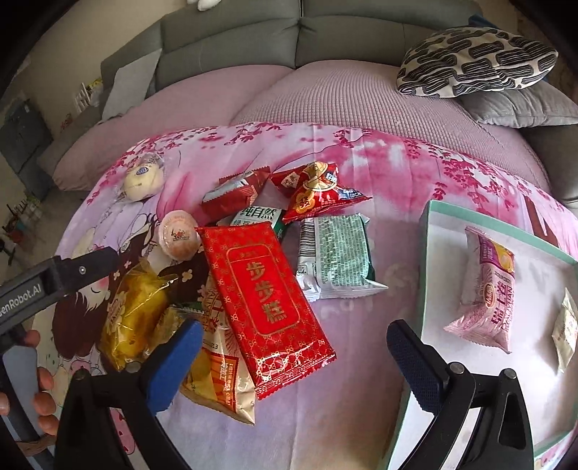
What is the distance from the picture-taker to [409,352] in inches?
3.13

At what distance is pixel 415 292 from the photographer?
0.16m

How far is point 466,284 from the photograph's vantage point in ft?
0.44

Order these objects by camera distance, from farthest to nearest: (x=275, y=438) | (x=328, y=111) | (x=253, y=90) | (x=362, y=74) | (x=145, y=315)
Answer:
(x=253, y=90)
(x=362, y=74)
(x=328, y=111)
(x=145, y=315)
(x=275, y=438)

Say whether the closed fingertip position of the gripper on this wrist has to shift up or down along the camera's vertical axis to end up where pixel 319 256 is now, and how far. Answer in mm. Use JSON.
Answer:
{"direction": "up", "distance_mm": 36}

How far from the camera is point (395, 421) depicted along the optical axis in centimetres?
11.2

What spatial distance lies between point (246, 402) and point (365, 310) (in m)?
0.11

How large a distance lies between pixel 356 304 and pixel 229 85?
2.241 ft

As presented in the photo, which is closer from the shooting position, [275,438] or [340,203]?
[275,438]

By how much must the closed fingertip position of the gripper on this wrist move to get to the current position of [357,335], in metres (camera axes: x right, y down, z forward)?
(0.045, 0.021, 0.019)

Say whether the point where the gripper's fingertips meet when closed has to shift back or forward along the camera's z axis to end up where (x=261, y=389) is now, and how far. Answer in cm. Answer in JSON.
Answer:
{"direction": "back", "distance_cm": 2.4}

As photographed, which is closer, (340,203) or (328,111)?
(340,203)

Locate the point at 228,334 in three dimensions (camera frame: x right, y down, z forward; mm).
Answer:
(-40, 48, 126)

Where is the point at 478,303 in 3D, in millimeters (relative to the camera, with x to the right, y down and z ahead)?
(129, 34, 113)

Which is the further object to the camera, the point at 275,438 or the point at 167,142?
the point at 167,142

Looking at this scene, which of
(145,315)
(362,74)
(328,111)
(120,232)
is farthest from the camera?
(362,74)

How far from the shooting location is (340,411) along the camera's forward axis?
0.404 ft

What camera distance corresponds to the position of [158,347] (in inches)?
2.98

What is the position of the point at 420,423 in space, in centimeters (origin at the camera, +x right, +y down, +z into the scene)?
(9.1, 12.0, 10.4)

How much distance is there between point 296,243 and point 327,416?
0.14 metres

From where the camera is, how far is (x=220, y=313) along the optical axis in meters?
0.13

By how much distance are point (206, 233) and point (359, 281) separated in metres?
0.11

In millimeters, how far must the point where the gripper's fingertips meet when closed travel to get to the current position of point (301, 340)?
16

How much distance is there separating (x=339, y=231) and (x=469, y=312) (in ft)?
0.38

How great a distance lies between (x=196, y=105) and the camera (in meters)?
0.45

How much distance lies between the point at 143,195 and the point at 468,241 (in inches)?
13.60

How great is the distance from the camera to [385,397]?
12.3cm
